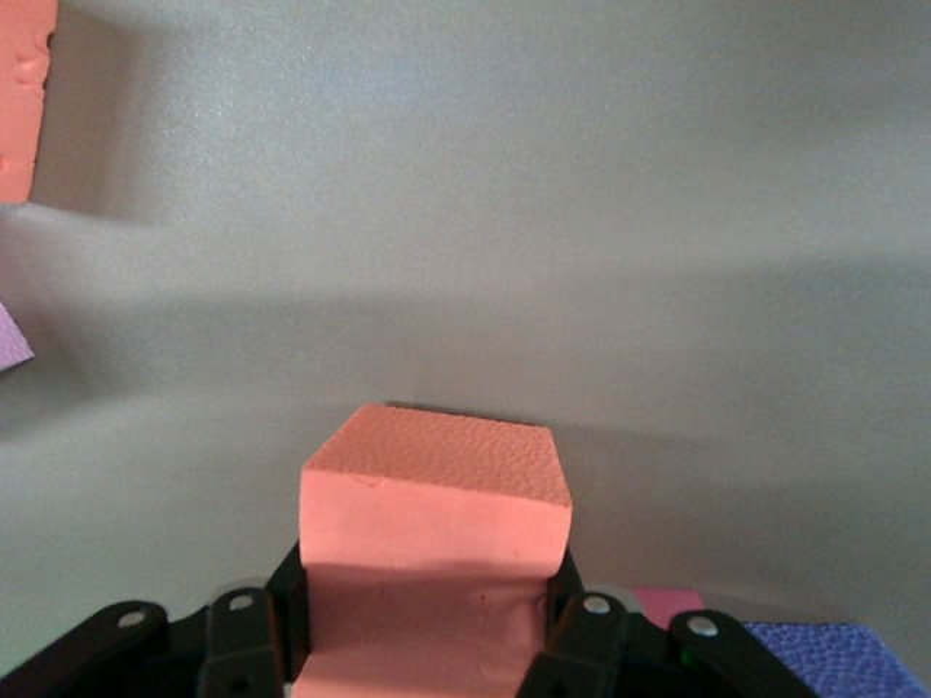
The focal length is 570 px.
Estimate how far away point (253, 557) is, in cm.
20.8
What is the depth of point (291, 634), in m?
0.122
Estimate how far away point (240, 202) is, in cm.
17.3
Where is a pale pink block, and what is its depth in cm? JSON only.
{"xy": [434, 515], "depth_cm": 12.1}
